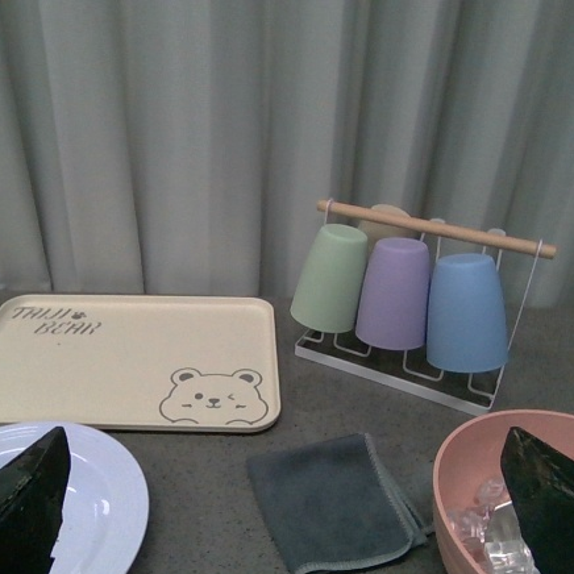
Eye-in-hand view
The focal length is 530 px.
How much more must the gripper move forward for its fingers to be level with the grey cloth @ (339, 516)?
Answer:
22.2 cm
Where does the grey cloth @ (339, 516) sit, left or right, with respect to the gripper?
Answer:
Right
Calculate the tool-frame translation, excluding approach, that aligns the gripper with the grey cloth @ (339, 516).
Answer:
8.0 cm right / 29.1 cm down
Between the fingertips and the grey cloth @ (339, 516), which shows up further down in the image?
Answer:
The grey cloth @ (339, 516)
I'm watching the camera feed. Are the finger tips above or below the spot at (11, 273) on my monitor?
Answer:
Below
